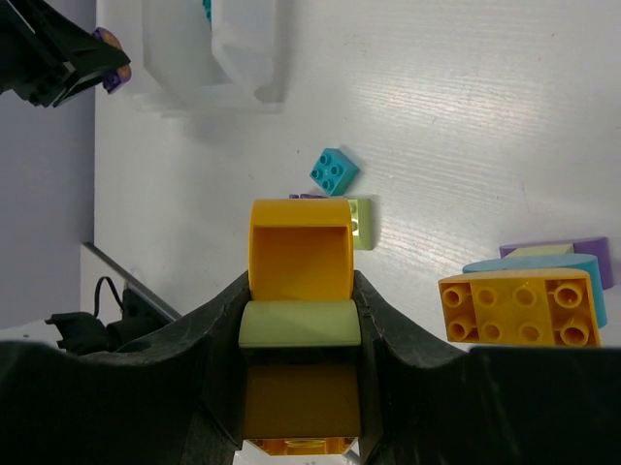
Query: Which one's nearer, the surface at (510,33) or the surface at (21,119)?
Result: the surface at (510,33)
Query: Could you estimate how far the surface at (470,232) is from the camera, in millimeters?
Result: 287 mm
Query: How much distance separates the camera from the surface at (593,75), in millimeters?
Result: 229 mm
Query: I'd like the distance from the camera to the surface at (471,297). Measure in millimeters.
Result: 181 mm
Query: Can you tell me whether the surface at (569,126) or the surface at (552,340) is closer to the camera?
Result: the surface at (552,340)
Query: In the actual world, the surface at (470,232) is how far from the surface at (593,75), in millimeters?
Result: 125 mm
